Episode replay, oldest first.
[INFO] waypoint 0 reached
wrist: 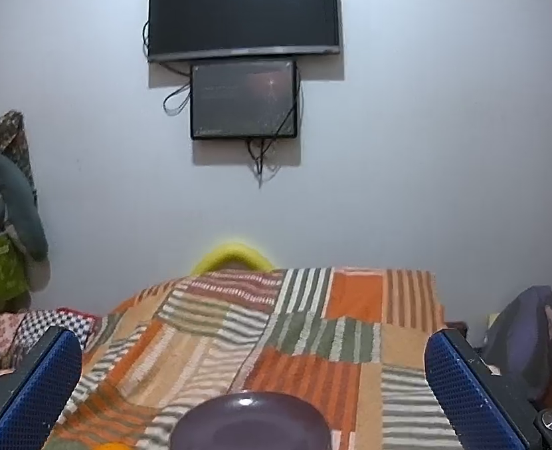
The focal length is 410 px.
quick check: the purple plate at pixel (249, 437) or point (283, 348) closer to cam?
purple plate at pixel (249, 437)
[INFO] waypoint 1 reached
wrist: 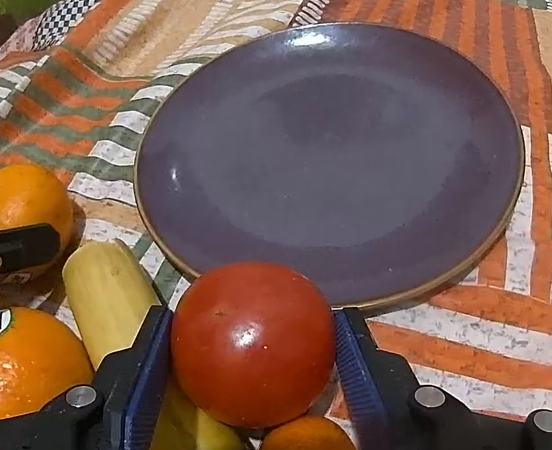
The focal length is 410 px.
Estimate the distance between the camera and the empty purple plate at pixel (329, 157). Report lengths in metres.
0.20
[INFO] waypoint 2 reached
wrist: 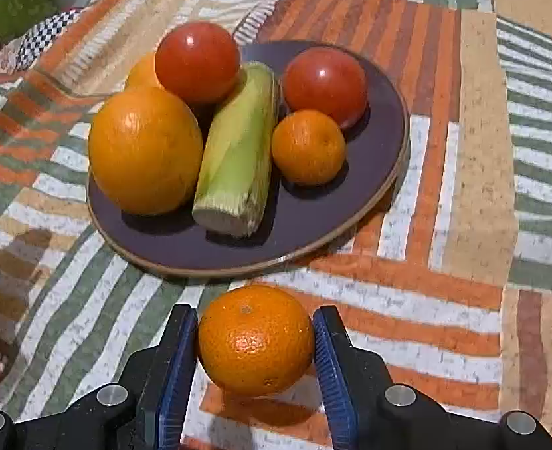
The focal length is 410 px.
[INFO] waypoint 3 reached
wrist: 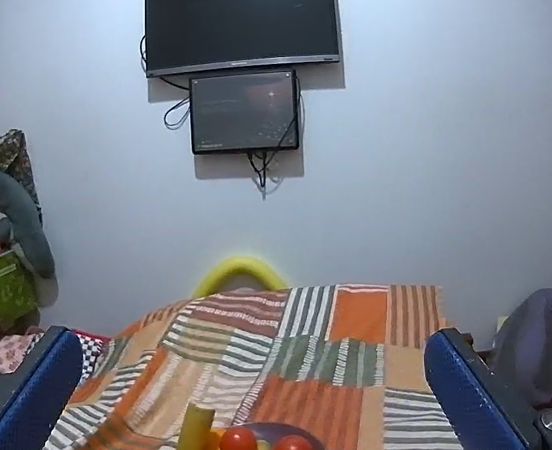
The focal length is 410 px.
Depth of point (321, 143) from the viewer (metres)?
1.51
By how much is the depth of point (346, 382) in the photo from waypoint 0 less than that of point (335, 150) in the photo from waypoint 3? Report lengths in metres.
0.92
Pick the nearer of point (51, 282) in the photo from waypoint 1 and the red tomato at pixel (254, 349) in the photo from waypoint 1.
red tomato at pixel (254, 349) in the photo from waypoint 1
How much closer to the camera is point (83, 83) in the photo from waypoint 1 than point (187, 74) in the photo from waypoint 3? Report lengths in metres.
1.16
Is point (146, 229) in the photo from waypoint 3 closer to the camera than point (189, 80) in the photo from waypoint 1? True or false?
false
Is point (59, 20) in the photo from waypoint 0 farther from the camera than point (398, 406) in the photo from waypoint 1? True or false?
true
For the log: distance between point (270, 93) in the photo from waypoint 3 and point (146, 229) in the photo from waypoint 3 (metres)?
0.74
